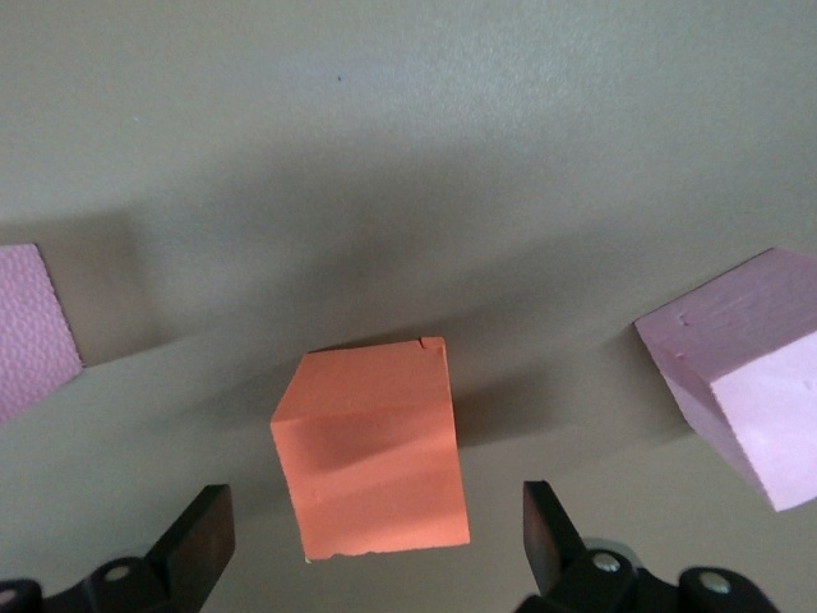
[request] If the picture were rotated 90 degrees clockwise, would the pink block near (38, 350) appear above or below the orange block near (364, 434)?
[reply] Above.
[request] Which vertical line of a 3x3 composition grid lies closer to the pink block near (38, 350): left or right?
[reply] Left.
